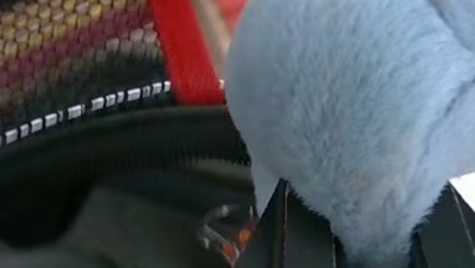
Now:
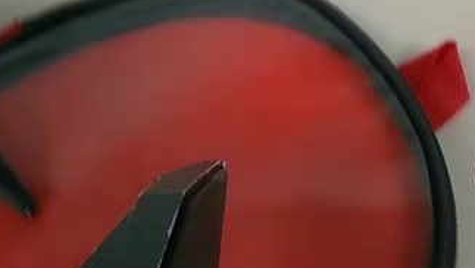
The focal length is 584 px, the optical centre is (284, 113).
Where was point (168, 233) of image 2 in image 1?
on the gripper
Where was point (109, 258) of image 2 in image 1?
on the gripper
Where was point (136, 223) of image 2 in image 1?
on the gripper
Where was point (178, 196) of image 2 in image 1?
on the gripper
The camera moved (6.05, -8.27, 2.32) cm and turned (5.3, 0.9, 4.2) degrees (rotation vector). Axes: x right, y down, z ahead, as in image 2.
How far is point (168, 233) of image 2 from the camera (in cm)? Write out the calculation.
Same point in image 1: it moves with the camera, so can't triangulate
Depth by eye ≈ 7.1 cm
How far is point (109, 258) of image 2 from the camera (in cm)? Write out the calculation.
Same point in image 1: it moves with the camera, so can't triangulate
Depth by eye ≈ 6.8 cm
